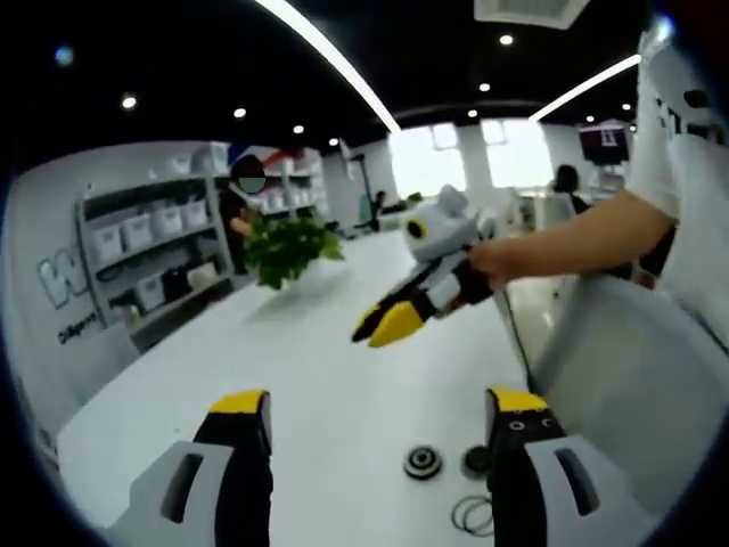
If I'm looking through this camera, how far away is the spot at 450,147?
172.7 inches
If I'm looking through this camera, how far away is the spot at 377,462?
9.3 inches
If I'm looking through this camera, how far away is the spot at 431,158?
181.0 inches
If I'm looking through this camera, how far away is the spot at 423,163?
183.6 inches
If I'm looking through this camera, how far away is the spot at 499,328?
17.1 inches
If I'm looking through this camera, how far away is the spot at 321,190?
175.5 inches
